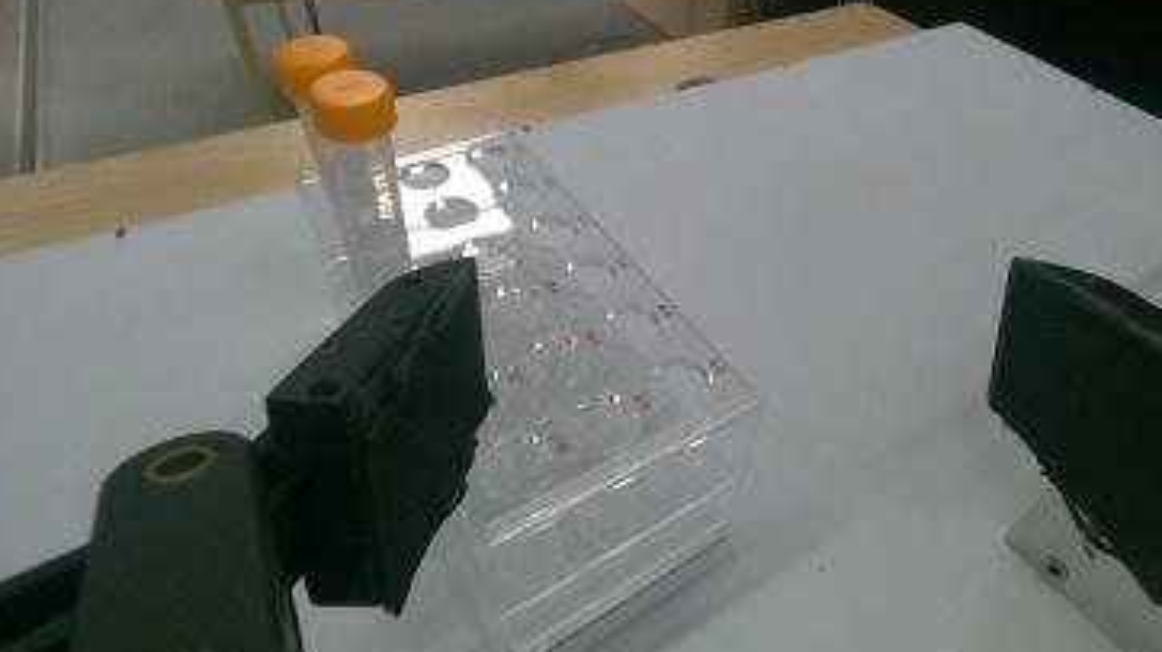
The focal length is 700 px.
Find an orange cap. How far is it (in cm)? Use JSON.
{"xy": [348, 94], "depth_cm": 18.0}
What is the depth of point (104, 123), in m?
1.578
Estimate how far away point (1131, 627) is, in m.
0.207
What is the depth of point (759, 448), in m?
0.256
